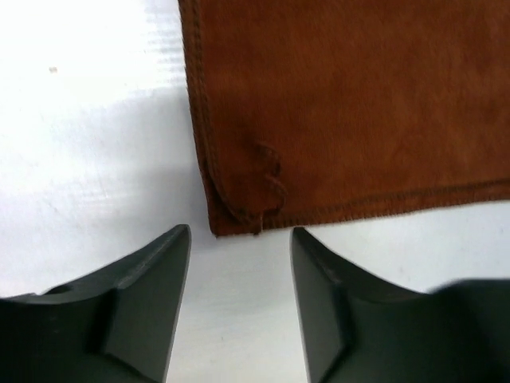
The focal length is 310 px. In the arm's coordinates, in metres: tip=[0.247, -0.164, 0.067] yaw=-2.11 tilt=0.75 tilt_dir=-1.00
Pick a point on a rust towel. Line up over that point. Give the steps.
Rust towel: pixel (339, 109)
Going straight down, the gripper lands at: (225, 214)
Offset right in the picture ≈ 0.068 m
Offset up in the picture ≈ 0.058 m
Picture right, in the arm's axes = (cos(yaw), sin(yaw)) = (cos(-2.11), sin(-2.11)) = (-0.513, -0.858)
Picture up, in the arm's axes = (-sin(yaw), cos(yaw)) = (0.858, -0.513)
Move = offset right × picture right + offset up × picture up = 0.068 × (-0.513, -0.858) + 0.058 × (0.858, -0.513) = (0.015, -0.088) m
New position = tip + move = (0.247, -0.164) + (0.015, -0.088) = (0.262, -0.252) m
Length of the move = √(0.015² + (-0.088)²) = 0.089 m
Already lined up (within 0.02 m)? 0.089 ≥ 0.02, so no
